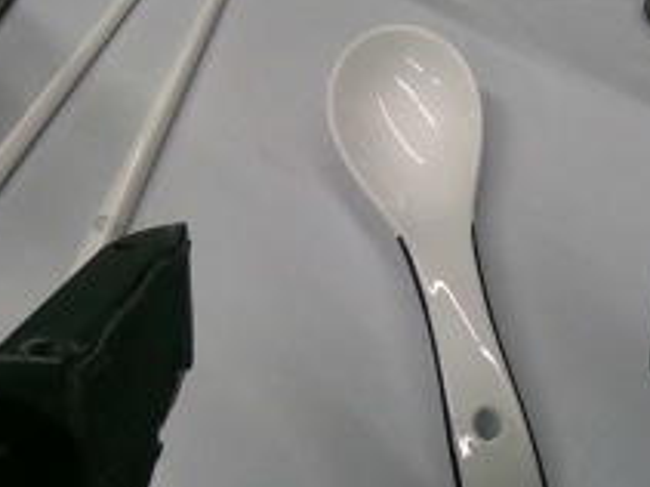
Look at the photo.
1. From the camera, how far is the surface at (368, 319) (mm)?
165
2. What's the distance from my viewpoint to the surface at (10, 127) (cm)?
23.4
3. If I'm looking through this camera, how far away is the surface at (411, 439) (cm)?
14.6
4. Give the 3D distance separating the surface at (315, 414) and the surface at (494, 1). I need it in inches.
6.1
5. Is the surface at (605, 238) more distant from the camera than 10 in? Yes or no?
No.
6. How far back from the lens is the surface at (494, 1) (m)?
0.225
